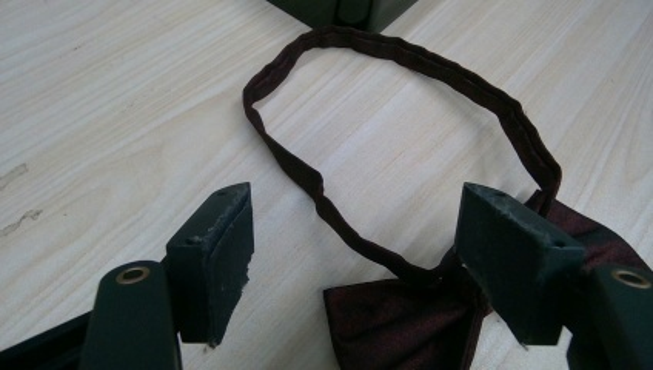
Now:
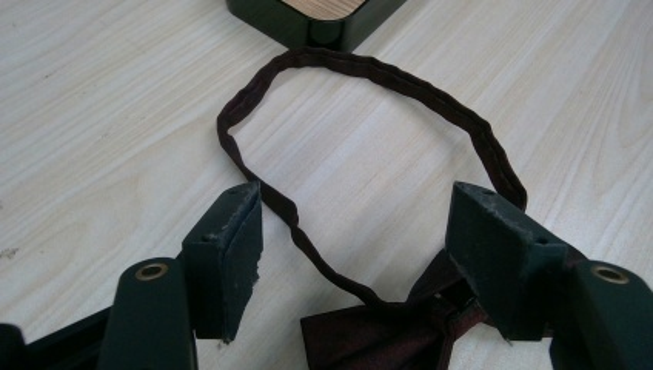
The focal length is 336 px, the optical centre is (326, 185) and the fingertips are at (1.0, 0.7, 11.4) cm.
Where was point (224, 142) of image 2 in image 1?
[249, 115]
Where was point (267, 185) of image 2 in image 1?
[293, 156]
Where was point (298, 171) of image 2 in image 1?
[322, 146]
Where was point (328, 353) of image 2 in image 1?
[352, 325]
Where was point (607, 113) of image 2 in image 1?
[639, 102]
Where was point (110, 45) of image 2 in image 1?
[137, 21]
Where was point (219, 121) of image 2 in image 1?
[245, 93]
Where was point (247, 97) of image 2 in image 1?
[273, 72]
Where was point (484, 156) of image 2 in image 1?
[513, 136]
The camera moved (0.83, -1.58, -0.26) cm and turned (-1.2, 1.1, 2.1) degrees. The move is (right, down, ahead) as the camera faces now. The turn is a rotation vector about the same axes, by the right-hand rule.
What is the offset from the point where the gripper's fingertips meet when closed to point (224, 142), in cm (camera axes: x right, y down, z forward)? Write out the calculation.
In image 1: (249, 115)
Lens distortion: small
Corrected for the turn = (249, 115) rotated by (1.2, -1.1, -2.1) degrees = (239, 110)
Parallax in y = 110 - 142 = -32 px
Pixels from centre = 110 - 185 = -75 px
Depth = (focal length * move down - pixels from centre * move ahead) / parallax = (336 * (-1.58) - (-75) * (-0.26)) / (-32) = (-530.88 - 19.5) / (-32) = -550.38 / (-32) = 17.2 cm
Right of the camera = (x - centre x) * depth / focal length = (224 - 326) * 17.2 / 336 = -5.2 cm
Down from the camera = (y - centre y) * depth / focal length = (142 - 185) * 17.2 / 336 = -2.2 cm
Offset = (right, down, depth) - fingertips = (-5.2, -2.2, 17.2) - (1.0, 0.7, 11.4) = (-6.2, -2.9, 5.8) cm
Would closing now pinch that exact spot? no
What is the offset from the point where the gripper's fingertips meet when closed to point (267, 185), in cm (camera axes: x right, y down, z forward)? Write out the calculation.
In image 1: (293, 156)
Lens distortion: small
Corrected for the turn = (293, 156) rotated by (1.2, -1.1, -2.1) degrees = (285, 150)
Parallax in y = 150 - 185 = -35 px
Pixels from centre = 150 - 185 = -35 px
Depth = (focal length * move down - pixels from centre * move ahead) / parallax = (336 * (-1.58) - (-35) * (-0.26)) / (-35) = (-530.88 - 9.1) / (-35) = -539.98 / (-35) = 15.4 cm
Right of the camera = (x - centre x) * depth / focal length = (267 - 326) * 15.4 / 336 = -2.7 cm
Down from the camera = (y - centre y) * depth / focal length = (185 - 185) * 15.4 / 336 = 0.0 cm
Offset = (right, down, depth) - fingertips = (-2.7, 0.0, 15.4) - (1.0, 0.7, 11.4) = (-3.7, -0.7, 4.0) cm
Would closing now pinch that exact spot? no
